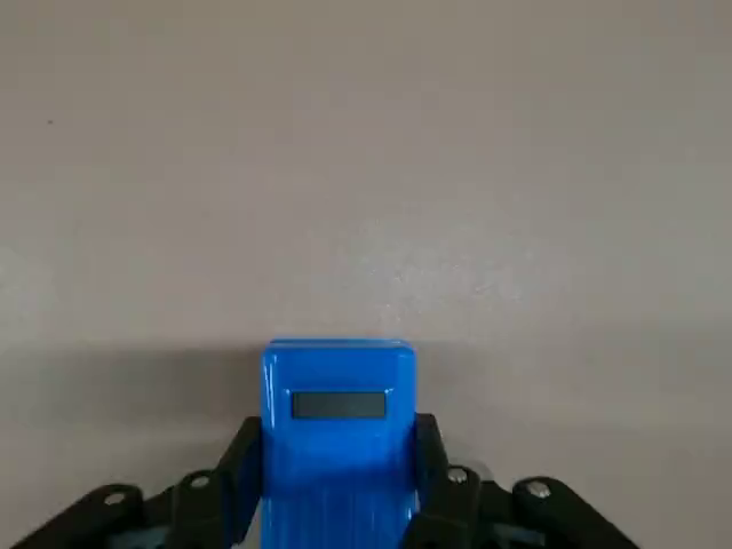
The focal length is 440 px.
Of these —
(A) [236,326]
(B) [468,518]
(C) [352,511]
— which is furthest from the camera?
(A) [236,326]

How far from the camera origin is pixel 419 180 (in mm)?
202

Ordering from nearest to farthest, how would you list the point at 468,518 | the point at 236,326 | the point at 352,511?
the point at 468,518
the point at 352,511
the point at 236,326

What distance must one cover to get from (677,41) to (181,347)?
10.84 inches

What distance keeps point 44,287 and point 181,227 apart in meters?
0.063

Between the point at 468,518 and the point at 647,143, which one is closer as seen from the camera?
the point at 468,518

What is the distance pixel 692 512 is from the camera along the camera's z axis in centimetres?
19.3

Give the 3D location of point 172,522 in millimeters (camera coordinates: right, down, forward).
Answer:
(-41, 52, 92)

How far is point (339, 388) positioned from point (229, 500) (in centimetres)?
4.4

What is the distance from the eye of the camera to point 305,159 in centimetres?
20.1

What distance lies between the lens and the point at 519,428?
19.3 cm

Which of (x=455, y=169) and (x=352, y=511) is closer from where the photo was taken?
(x=352, y=511)

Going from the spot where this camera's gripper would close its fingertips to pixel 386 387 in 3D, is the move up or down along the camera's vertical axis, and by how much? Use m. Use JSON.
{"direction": "up", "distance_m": 0.020}

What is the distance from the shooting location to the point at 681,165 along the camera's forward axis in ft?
0.688

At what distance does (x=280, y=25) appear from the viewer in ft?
0.678

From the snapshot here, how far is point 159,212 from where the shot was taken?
7.67 inches

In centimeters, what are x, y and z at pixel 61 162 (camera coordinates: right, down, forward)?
(-13.6, -5.0, 19.5)

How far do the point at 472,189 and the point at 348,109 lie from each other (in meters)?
0.068

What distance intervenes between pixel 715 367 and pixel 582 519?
16.0 cm

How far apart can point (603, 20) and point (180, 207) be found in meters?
0.221

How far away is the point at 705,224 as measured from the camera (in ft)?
0.679

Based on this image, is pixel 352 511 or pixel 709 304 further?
pixel 709 304

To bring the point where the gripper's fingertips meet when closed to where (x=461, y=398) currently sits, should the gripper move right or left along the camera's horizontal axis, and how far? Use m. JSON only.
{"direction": "right", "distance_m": 0.050}

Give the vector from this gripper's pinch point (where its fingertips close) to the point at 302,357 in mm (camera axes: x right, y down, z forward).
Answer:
(-12, -29, -16)

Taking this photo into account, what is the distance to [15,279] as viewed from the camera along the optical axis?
0.189 m

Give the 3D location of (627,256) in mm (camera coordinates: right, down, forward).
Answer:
(120, -9, 203)

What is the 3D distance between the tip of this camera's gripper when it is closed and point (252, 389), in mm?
53
